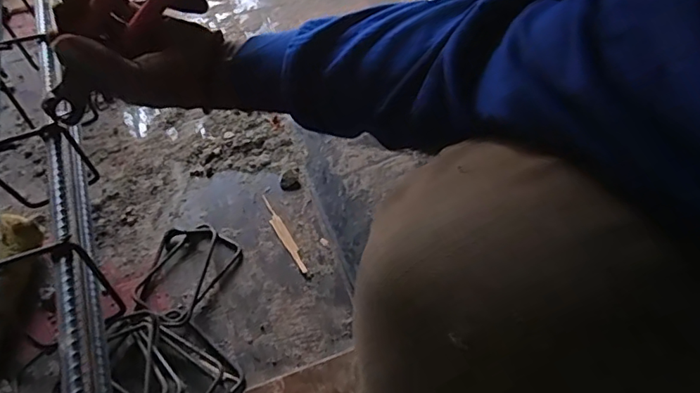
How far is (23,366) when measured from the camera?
1.731 ft

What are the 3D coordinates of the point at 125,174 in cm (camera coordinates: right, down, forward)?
(-30.5, -3.1, 69.8)

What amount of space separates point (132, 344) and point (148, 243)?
0.420 ft

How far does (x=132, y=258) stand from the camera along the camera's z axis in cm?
60.9

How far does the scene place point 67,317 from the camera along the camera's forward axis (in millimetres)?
309

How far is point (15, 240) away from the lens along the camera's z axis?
56.7cm

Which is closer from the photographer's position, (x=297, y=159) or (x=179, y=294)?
(x=179, y=294)

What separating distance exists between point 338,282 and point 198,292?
0.511 ft

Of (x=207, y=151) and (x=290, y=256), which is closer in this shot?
(x=290, y=256)

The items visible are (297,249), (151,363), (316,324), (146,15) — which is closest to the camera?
(146,15)

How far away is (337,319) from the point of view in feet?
1.829

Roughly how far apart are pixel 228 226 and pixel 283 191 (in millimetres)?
84

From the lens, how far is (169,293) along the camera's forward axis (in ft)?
1.891

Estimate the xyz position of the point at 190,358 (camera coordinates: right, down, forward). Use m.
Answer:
(-0.163, 0.166, 0.533)

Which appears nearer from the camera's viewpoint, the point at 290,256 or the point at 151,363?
the point at 151,363

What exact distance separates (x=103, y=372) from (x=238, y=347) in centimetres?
17.4

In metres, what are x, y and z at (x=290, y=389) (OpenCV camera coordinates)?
(-0.059, 0.190, 0.515)

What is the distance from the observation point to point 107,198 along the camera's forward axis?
0.672 metres

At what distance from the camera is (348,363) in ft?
1.730

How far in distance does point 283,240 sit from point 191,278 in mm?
114

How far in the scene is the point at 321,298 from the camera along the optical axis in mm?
573

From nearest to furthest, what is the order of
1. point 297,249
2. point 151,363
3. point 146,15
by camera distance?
point 146,15
point 151,363
point 297,249

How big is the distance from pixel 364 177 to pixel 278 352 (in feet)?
0.831
